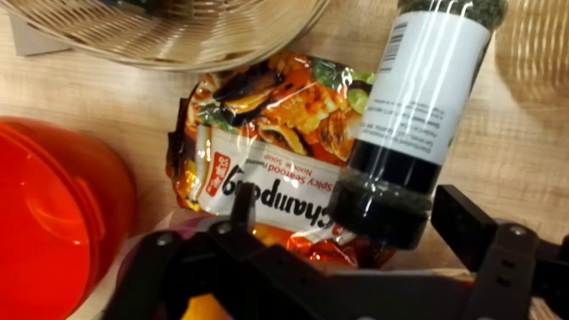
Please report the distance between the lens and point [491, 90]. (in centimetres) 21.2 centimetres
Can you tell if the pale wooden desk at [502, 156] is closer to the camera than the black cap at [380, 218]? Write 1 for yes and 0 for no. 0
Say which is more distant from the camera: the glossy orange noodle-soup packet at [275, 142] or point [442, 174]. point [442, 174]
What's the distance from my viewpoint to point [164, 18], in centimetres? 21.7 centimetres
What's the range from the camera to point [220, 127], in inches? 7.9 inches
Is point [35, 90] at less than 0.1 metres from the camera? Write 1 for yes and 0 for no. 0
